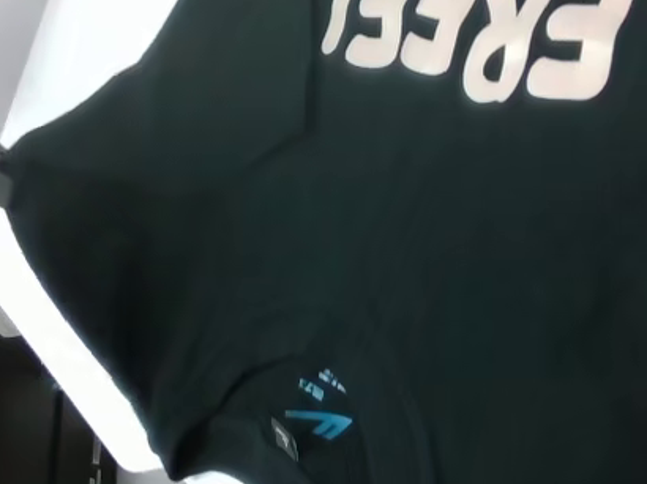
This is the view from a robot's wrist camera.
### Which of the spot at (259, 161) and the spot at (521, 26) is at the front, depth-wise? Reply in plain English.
That's the spot at (521, 26).

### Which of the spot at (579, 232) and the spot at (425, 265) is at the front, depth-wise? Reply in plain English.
That's the spot at (579, 232).

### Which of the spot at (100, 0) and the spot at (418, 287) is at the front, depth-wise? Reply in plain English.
That's the spot at (418, 287).

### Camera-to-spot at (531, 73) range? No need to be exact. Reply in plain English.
I'd estimate 33 cm.

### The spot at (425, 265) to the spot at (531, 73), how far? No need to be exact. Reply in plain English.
Around 8 cm, point to point.

